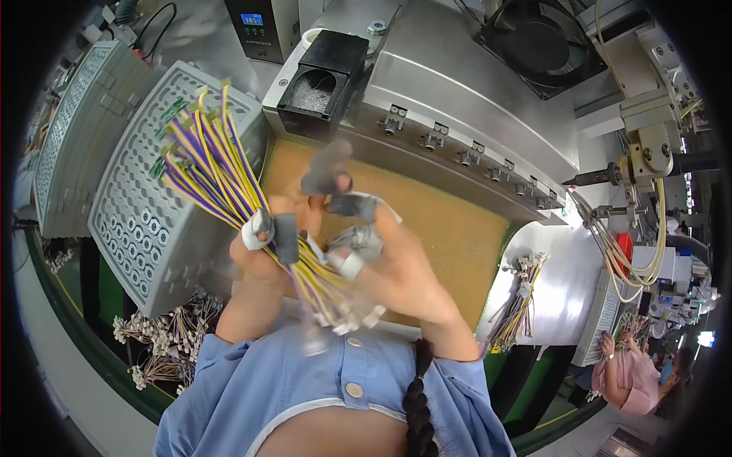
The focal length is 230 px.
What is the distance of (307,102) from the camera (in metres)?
0.23

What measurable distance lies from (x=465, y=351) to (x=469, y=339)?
18 millimetres

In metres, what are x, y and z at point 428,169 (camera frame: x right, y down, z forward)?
(0.092, -0.106, 0.354)

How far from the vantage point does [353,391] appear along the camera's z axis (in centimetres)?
19.0

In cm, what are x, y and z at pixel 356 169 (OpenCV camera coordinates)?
(-2.3, -10.4, 35.9)

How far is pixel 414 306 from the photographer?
0.20m

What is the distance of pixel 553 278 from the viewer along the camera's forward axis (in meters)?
0.53

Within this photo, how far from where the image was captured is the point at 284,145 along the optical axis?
332 millimetres

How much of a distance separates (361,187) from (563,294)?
69.8 centimetres

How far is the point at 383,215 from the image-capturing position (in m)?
0.19

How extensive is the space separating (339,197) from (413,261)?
0.260 feet

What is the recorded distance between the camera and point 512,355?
0.78 meters

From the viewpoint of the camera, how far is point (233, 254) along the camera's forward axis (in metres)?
0.16

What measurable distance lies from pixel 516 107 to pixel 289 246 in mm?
373

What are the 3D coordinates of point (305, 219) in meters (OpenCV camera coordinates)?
(-0.058, -0.014, 0.204)

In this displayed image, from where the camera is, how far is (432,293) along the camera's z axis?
197 mm

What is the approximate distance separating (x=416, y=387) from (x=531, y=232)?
20.21 inches
